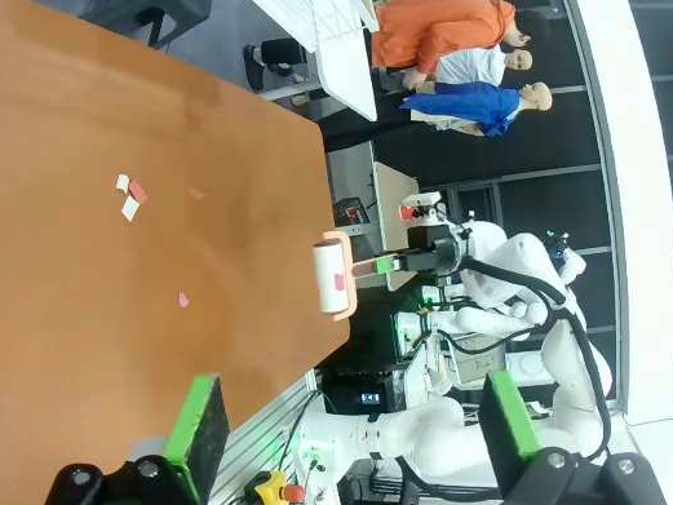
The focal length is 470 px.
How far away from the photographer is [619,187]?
307.7 cm

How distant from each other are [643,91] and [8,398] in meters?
3.982

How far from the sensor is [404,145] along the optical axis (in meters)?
3.642

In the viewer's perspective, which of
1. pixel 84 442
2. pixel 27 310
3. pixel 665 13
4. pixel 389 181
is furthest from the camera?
pixel 665 13

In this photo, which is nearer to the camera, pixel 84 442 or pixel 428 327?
pixel 84 442

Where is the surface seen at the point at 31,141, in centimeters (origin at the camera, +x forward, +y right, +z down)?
(39.8, -31.1, -11.3)

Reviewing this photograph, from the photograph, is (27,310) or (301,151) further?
(301,151)

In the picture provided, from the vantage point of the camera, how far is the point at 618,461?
0.096 metres

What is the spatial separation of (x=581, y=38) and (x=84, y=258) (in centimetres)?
385.0

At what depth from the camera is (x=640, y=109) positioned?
9.725 ft

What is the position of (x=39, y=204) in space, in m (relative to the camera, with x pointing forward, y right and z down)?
(0.406, -0.300, -0.048)

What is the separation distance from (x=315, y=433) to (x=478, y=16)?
82.44 inches

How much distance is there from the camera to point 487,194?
3.508 m

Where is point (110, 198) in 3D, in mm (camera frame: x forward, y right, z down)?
(510, -268, -64)

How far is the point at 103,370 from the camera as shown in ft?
1.531

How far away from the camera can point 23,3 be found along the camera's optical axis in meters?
0.373

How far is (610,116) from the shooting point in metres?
3.046

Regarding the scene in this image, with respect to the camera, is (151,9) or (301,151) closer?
(301,151)

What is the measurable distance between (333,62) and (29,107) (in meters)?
1.124

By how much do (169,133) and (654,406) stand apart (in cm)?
400.3

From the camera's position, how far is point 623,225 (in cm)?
309.2

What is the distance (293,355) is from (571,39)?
353.5 centimetres

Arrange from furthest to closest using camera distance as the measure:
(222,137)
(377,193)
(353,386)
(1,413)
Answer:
(353,386) > (377,193) > (222,137) > (1,413)
